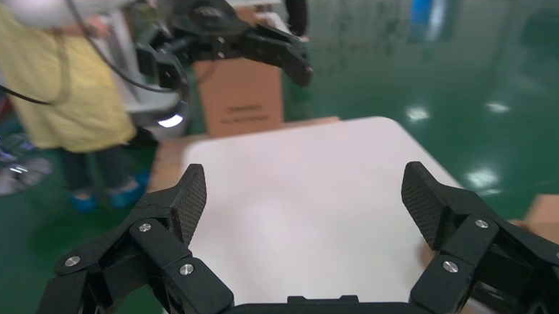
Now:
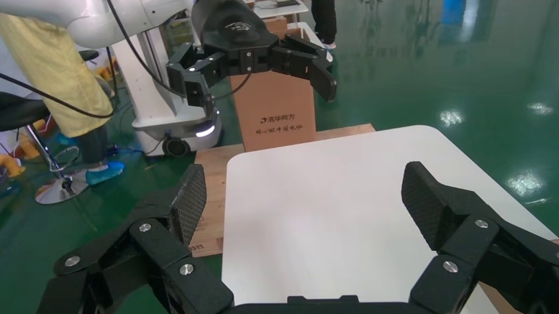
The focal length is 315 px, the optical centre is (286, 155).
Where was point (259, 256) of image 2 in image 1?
[210, 245]
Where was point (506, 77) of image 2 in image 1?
[468, 76]
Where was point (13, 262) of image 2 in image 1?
out of view
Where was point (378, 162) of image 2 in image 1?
[338, 152]
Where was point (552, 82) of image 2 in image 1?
[509, 82]
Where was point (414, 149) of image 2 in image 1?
[373, 139]
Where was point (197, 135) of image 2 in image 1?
[161, 124]
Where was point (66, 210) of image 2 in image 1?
[18, 201]
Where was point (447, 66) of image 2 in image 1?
[414, 63]
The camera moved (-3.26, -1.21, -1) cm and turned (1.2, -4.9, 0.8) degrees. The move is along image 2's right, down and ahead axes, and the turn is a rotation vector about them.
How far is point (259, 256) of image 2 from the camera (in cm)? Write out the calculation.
Same point in image 1: (210, 245)
Lens distortion: small
With the camera's turn undone = (210, 245) rotated by (-1.2, 4.9, -0.8) degrees = (239, 251)
Shift in x = 239 - 259 = -20 px
Pixels from centre = 239 - 286 = -47 px
Depth = (focal length * move right - pixels from centre * move ahead) / shift = (315 * (-3.26) - (-47) * (-1)) / (-20) = (-1026.9 - 47) / (-20) = -1073.9 / (-20) = 53.7 cm
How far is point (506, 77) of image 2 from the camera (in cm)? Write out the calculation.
Same point in image 1: (468, 76)
Lens distortion: small
With the camera's turn undone = (468, 76) rotated by (-1.2, 4.9, -0.8) degrees = (504, 76)
Shift in x = 504 - 506 = -2 px, too small to triangulate
Depth: about 264.9 cm
